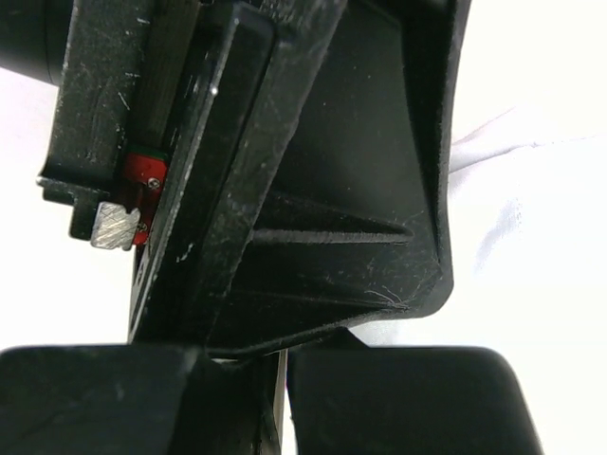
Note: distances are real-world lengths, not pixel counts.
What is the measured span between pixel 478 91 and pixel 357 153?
0.371 ft

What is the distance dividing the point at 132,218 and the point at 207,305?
0.02 meters

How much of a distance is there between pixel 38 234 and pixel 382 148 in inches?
7.43

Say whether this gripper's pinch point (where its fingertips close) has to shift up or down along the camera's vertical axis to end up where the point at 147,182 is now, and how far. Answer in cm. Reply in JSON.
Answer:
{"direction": "up", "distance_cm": 2.9}

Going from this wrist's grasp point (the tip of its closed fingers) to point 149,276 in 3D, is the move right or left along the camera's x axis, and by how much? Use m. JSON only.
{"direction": "left", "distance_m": 0.021}

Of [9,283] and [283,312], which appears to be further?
[9,283]

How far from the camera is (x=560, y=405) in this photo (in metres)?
0.20

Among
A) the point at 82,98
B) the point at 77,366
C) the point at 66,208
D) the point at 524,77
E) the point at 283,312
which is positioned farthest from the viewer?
the point at 66,208

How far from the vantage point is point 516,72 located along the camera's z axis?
15.5cm

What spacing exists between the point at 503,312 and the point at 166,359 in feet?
0.63

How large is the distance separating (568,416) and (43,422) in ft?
0.85

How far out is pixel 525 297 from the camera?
0.603 feet

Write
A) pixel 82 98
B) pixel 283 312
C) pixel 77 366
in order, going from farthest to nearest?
pixel 283 312
pixel 82 98
pixel 77 366

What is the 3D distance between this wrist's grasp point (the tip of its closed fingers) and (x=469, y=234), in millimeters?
89

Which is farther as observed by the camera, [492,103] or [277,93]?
[492,103]

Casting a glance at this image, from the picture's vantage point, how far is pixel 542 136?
0.16 meters

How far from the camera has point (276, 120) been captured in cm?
5.2

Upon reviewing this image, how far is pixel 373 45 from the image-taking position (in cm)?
6.5

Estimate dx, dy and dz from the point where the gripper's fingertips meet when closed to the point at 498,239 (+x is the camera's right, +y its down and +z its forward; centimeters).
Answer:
(9.6, -1.5, 2.7)

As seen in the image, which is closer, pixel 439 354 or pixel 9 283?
pixel 439 354

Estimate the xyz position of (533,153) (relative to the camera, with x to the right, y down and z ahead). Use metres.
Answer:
(0.101, -0.034, 0.164)

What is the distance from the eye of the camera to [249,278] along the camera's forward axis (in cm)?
7.9

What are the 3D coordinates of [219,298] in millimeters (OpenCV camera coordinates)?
(-15, 12, 64)

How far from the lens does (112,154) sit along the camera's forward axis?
2.67 inches

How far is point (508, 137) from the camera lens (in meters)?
0.16

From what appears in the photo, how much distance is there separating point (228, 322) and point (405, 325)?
136 mm

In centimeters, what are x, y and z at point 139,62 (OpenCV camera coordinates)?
(-2.8, -2.8, 6.2)
